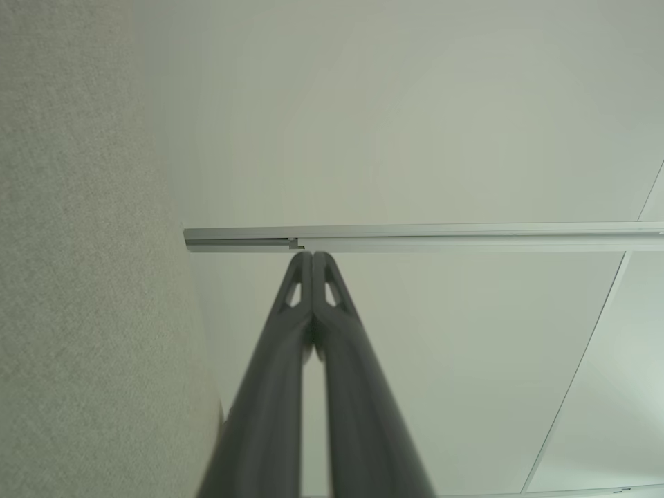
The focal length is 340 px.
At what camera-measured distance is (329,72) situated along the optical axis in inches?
23.59

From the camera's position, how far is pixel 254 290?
81.6cm

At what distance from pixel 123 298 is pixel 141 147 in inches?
5.36

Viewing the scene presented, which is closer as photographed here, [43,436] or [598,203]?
[43,436]

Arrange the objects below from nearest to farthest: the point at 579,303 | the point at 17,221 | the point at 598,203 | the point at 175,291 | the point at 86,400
1. the point at 17,221
2. the point at 86,400
3. the point at 175,291
4. the point at 598,203
5. the point at 579,303

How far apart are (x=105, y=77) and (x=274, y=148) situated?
426mm

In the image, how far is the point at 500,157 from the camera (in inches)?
26.67

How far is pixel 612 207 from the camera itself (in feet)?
2.40

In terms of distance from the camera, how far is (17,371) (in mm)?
169

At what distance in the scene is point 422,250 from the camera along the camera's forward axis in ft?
2.53

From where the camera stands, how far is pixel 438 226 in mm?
745

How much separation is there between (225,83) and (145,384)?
1.721 ft

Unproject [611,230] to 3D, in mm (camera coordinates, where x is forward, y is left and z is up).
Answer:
(750, -620, 41)

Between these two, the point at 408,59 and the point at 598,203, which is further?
the point at 598,203

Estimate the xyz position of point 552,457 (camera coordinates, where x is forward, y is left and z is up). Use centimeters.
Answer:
(110.0, -71.3, -67.7)

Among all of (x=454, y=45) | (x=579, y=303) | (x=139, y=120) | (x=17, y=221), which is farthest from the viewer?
(x=579, y=303)

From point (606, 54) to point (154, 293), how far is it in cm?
82.0

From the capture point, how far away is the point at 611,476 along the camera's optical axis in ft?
3.65

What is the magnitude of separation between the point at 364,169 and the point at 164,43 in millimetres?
429

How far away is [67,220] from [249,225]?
534 millimetres

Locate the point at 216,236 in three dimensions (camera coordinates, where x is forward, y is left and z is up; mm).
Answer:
(749, 258, 27)

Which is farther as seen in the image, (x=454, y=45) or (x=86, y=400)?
(x=454, y=45)

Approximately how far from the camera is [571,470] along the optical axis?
1127 mm
